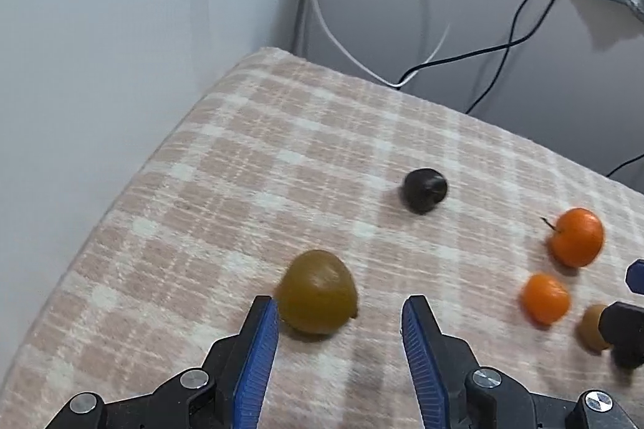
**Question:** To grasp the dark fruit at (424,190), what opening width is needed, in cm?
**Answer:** Around 3 cm across.

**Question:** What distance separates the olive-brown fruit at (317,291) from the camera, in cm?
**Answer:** Estimated at 14 cm.

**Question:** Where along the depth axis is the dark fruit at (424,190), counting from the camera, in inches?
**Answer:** Roughly 8 in from the viewpoint.

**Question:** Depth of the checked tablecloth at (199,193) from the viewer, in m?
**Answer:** Roughly 0.18 m from the viewpoint.

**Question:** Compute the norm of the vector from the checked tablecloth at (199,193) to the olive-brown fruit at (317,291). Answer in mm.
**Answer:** ~87 mm

